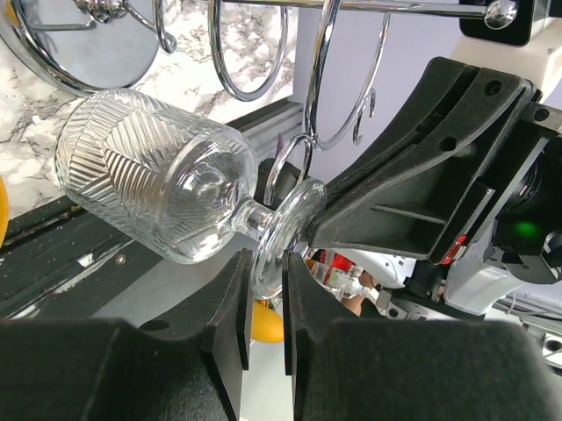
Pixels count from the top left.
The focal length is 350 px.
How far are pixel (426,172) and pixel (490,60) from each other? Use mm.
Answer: 73mm
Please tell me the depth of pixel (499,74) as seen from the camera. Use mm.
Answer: 160mm
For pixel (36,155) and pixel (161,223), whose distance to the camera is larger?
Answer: Pixel (36,155)
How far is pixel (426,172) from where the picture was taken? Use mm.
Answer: 177mm
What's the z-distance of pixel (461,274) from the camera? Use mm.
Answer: 406mm
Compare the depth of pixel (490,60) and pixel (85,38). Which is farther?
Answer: Pixel (85,38)
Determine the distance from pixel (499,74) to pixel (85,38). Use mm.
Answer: 294mm
